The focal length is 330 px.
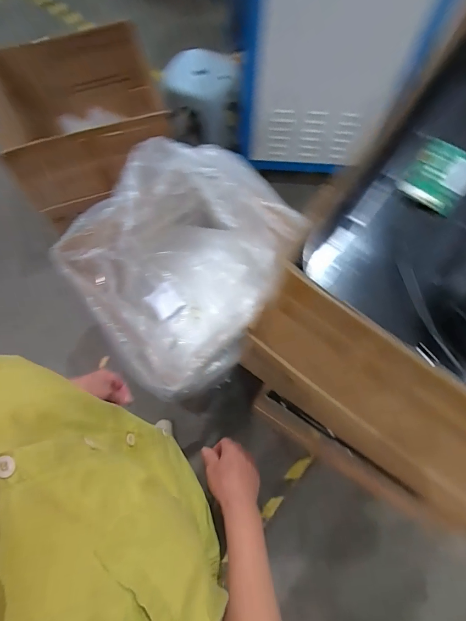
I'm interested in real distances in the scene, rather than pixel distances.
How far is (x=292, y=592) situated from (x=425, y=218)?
46.96 inches

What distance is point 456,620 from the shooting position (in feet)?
3.637

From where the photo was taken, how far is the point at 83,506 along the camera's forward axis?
21.0 cm

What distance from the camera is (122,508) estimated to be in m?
0.229

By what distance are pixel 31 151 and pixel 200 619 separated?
1349 mm

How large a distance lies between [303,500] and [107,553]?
116.1 cm

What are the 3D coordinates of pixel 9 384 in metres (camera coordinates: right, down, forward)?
(-0.169, 0.056, 0.248)

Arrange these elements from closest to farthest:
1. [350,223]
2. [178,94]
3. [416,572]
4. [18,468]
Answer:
[18,468] → [350,223] → [416,572] → [178,94]

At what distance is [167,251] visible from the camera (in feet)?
3.858

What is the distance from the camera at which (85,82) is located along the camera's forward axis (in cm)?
139.9

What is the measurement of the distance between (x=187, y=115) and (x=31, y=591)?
2.005 metres

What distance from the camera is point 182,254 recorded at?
46.05 inches

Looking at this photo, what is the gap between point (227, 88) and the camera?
1494 millimetres

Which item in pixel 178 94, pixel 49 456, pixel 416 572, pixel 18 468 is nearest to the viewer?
pixel 18 468

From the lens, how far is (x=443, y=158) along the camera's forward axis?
0.399 metres

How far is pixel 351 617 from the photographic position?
122.0cm

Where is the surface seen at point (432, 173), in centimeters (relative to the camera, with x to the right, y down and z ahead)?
(23.1, -15.8, 38.1)

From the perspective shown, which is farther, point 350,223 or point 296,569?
point 296,569

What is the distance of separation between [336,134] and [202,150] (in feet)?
2.387

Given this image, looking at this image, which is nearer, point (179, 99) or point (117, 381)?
point (117, 381)

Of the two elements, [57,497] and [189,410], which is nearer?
[57,497]

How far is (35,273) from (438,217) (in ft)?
5.110

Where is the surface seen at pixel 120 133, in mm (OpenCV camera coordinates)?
(-369, -582, 1080)
